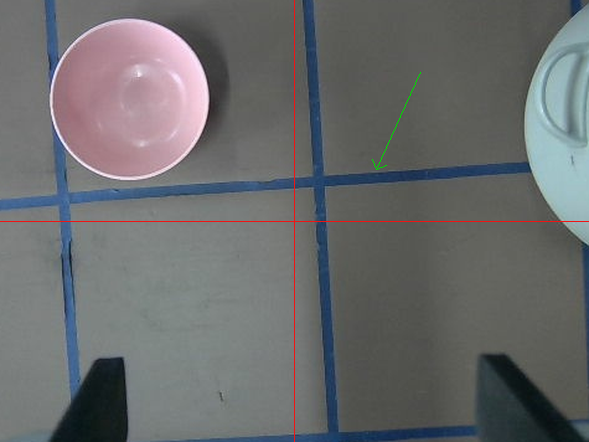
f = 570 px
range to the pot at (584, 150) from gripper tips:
34.1cm
